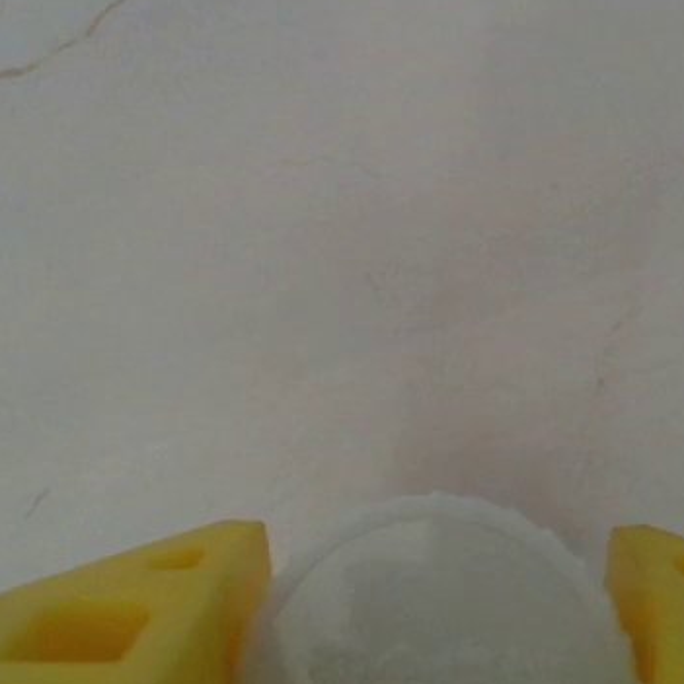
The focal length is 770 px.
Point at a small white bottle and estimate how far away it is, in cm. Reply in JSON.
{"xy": [433, 632], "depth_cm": 8.0}
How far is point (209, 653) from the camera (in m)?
0.076
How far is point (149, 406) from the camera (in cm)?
16.7
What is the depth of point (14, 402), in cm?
16.9
